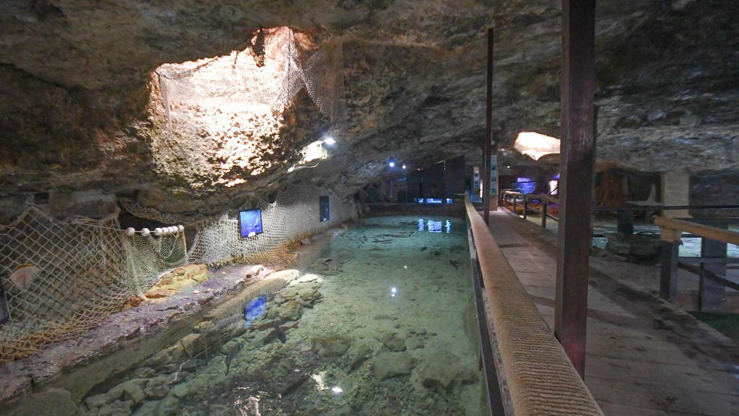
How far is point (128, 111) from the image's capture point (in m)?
3.71

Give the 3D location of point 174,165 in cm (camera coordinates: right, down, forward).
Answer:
(-339, -74, 473)

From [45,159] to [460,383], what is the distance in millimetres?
5864

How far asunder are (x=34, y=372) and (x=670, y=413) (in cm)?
595

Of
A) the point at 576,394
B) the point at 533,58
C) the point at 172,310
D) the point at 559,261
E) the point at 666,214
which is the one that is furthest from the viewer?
the point at 666,214

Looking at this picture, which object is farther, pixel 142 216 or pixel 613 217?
pixel 613 217

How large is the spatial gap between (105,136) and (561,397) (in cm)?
533

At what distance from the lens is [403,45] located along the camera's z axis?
15.1 feet

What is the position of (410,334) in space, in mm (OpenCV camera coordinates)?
(650, 2004, 4316)

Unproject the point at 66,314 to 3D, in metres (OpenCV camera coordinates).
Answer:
(-4.51, 1.58, 4.05)

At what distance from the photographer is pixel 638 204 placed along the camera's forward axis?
7.24 metres

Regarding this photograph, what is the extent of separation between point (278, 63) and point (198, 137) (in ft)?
6.31

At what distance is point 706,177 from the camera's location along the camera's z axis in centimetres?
1119

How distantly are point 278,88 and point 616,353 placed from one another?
562 centimetres

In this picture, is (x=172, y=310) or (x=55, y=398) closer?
(x=55, y=398)

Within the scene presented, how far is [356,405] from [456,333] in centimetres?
203

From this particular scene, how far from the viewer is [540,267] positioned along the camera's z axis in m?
4.21

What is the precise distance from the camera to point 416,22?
12.8ft

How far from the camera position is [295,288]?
611cm

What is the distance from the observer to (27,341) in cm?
352

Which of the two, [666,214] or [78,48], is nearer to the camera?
[78,48]

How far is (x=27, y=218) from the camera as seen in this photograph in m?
3.83

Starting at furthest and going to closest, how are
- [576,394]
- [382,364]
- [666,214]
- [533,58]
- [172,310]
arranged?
[666,214] → [533,58] → [172,310] → [382,364] → [576,394]
